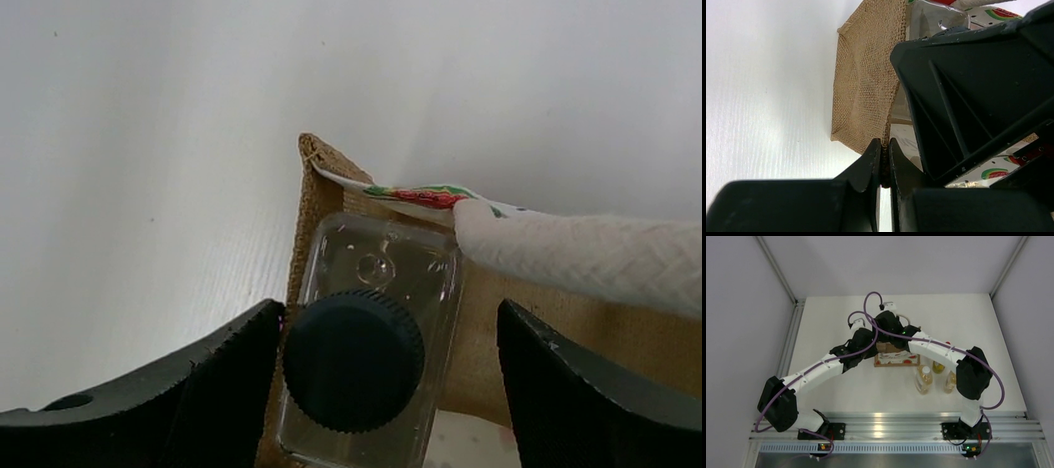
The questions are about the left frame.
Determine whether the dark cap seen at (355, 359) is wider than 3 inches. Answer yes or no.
No.
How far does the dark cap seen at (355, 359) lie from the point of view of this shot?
4.6 inches.
